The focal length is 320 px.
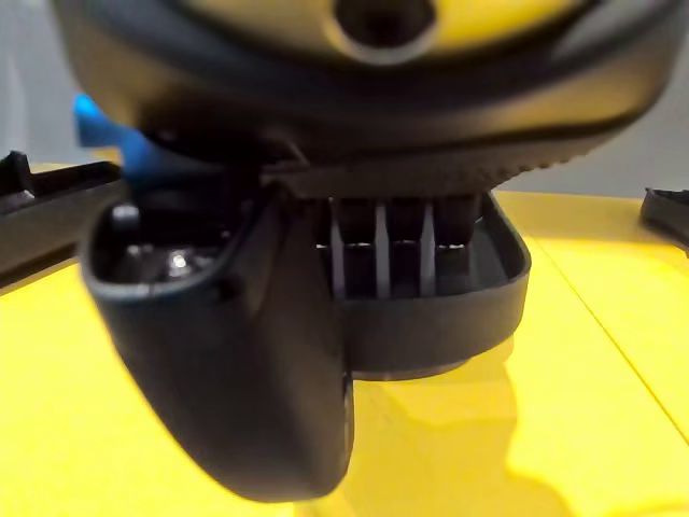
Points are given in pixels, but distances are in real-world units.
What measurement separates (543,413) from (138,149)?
0.172 metres

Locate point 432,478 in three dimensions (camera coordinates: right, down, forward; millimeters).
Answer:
(30, 79, 120)

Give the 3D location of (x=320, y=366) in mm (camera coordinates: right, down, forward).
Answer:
(-6, 21, 68)

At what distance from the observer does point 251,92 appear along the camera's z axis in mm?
49

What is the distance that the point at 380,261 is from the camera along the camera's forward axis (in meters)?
0.101

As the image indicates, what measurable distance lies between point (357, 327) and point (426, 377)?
3.30 inches

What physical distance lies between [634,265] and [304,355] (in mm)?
306

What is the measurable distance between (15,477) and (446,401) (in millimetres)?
164

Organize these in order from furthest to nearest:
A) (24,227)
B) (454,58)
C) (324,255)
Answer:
(24,227) > (324,255) > (454,58)

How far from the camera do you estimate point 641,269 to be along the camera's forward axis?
0.827 feet

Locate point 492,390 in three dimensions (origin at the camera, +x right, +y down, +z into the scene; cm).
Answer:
(6.6, 5.9, 15.3)

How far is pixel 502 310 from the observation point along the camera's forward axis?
0.097 m

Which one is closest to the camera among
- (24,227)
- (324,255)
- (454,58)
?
(454,58)

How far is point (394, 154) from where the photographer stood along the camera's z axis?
0.203ft

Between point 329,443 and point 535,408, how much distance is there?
0.386 feet

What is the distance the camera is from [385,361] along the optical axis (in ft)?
0.297

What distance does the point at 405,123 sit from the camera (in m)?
0.055

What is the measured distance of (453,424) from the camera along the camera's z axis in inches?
5.47

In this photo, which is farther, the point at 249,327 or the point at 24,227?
the point at 24,227

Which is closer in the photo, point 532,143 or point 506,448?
point 532,143

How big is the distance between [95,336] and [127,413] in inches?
2.38

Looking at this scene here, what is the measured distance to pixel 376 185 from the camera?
0.240ft
